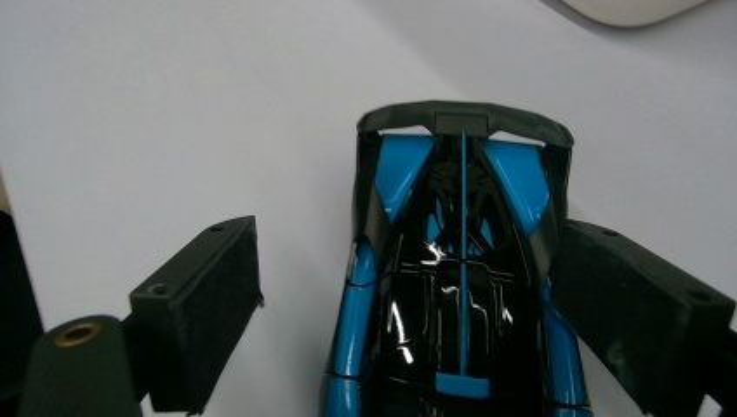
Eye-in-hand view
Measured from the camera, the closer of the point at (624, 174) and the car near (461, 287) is the car near (461, 287).
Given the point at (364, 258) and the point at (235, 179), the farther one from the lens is the point at (235, 179).
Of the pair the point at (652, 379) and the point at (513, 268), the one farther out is the point at (513, 268).
